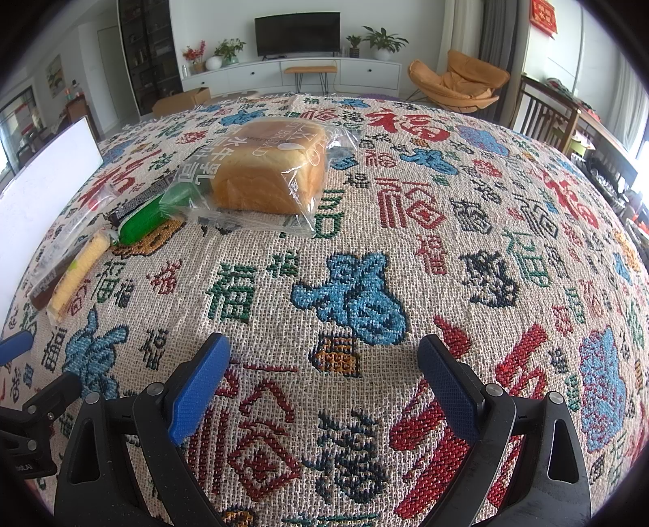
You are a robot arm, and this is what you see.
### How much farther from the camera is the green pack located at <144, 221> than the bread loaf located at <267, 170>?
about 2 cm

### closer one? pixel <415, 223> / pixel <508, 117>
pixel <415, 223>

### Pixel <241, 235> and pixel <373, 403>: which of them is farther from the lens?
pixel <241, 235>

